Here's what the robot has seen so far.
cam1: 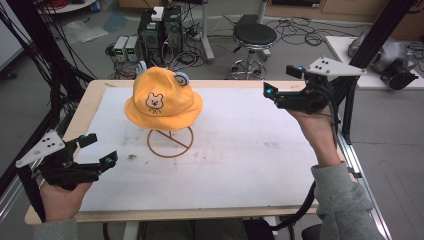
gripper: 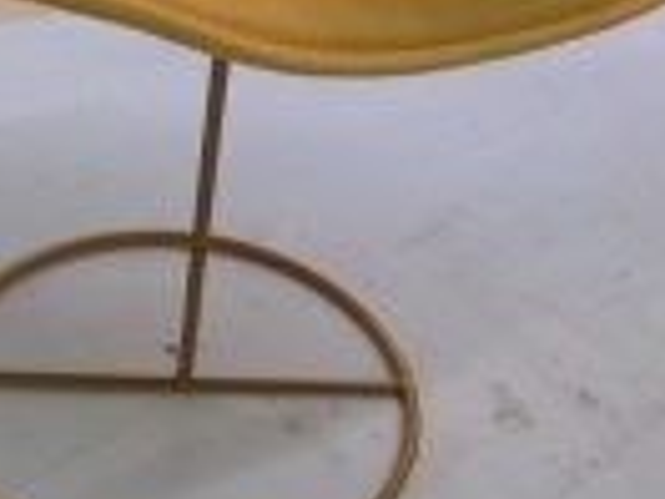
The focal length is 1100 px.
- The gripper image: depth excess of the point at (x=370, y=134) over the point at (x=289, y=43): 332 mm.
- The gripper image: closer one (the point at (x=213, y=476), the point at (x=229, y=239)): The point at (x=213, y=476).
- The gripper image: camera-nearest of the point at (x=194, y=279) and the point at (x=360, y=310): The point at (x=194, y=279).
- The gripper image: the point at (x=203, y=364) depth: 375 mm.
